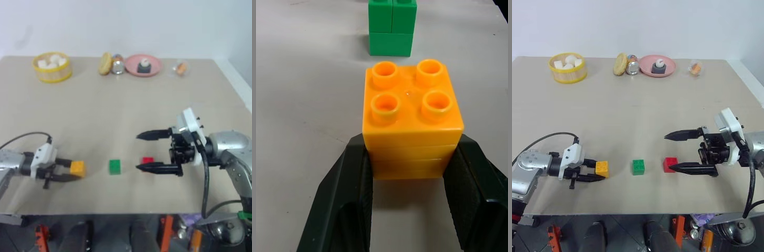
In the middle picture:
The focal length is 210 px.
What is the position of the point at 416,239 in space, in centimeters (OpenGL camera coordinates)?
(1.4, -4.5, -8.2)

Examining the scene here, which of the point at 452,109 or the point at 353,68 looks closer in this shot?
the point at 452,109

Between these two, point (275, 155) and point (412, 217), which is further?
point (275, 155)

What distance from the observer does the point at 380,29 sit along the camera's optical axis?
14.0 centimetres

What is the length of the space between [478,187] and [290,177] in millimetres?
84

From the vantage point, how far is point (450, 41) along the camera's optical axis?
0.572 ft

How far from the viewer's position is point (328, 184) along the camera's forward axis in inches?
2.65

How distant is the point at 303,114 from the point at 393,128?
7.7 centimetres

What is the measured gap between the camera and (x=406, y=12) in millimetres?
132

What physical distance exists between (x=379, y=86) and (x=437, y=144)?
1.21 inches

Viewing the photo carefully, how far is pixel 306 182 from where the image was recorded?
0.328 feet

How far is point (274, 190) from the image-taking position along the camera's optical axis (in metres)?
0.098

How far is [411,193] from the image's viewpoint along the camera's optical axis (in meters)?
0.090

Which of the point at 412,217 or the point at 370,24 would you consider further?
the point at 370,24

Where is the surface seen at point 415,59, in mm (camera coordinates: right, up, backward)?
(26, 52, -160)

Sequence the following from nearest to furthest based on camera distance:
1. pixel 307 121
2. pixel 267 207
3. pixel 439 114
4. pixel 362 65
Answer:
pixel 439 114 → pixel 267 207 → pixel 307 121 → pixel 362 65

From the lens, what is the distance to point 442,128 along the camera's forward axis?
0.067 m

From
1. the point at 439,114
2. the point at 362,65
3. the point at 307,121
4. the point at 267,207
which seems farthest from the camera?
the point at 362,65

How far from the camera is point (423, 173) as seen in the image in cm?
9.0

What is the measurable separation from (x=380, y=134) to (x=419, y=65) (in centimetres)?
3.3

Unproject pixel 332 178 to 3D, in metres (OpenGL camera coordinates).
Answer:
(-0.016, -0.017, -0.069)

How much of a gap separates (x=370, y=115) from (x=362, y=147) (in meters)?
0.014
